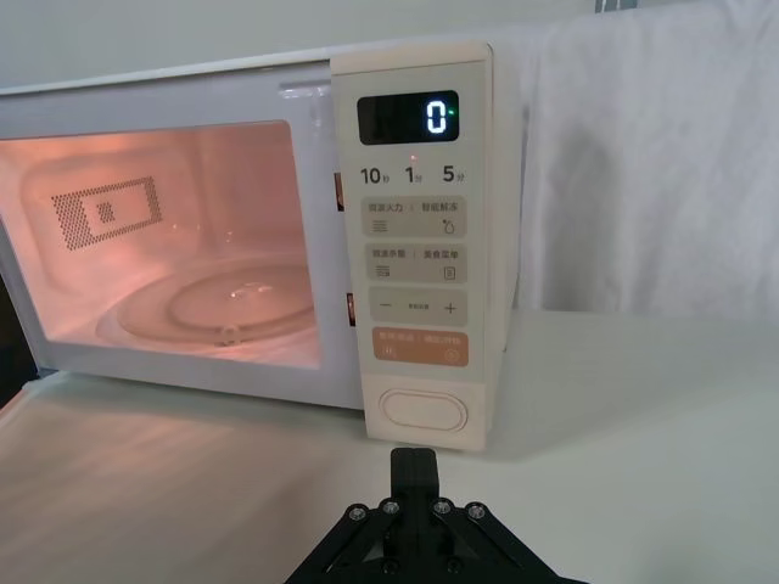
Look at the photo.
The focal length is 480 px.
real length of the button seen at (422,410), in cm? Approximately 5.7 centimetres.
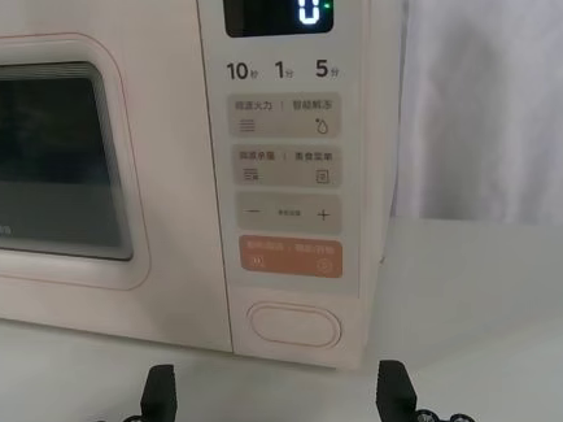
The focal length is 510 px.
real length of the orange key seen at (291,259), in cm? Approximately 5.8 centimetres.
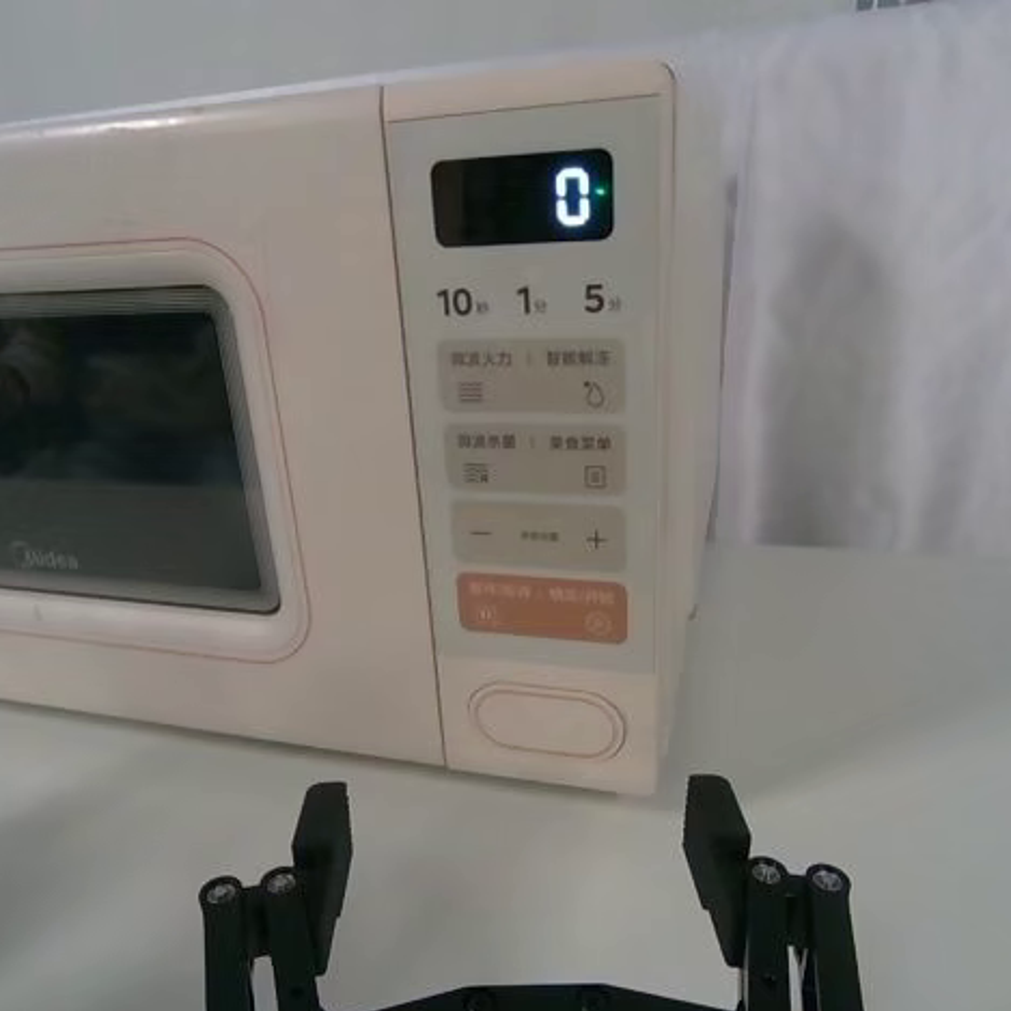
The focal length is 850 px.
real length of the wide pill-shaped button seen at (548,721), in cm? Approximately 5.7 centimetres.
